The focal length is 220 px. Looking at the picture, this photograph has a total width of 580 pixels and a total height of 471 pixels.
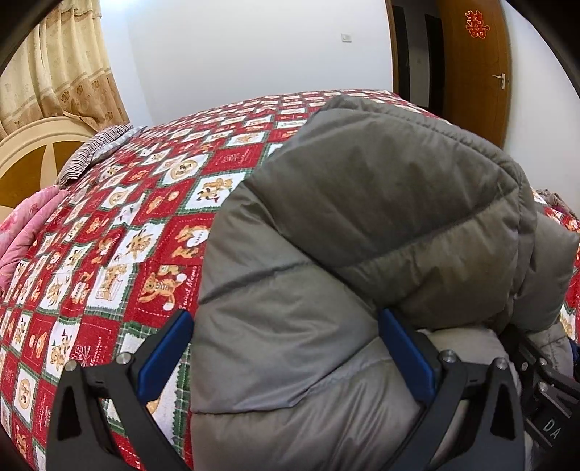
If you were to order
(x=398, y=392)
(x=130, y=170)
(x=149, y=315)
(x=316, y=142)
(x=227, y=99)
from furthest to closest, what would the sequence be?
1. (x=227, y=99)
2. (x=130, y=170)
3. (x=149, y=315)
4. (x=316, y=142)
5. (x=398, y=392)

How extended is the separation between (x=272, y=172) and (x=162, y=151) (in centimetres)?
59.4

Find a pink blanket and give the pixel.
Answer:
(25, 232)

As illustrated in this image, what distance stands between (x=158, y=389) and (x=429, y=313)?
0.399 ft

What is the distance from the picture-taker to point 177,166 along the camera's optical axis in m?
0.370

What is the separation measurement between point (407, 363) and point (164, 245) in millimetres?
242

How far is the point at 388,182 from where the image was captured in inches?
3.12

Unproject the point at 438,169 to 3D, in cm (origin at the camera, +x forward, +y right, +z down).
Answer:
(6.8, 6.1, -3.1)

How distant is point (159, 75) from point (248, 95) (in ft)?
3.138

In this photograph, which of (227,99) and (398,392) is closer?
(398,392)

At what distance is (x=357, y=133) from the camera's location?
82 mm

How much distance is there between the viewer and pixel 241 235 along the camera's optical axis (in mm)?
105

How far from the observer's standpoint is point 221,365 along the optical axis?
3.27 inches

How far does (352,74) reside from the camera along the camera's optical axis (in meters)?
1.481

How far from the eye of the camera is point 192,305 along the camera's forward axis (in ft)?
0.543

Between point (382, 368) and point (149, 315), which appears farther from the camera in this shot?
point (149, 315)

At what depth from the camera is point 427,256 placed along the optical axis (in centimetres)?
7.9

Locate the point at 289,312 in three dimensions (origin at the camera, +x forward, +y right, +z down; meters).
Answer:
(0.089, 0.002, 0.027)
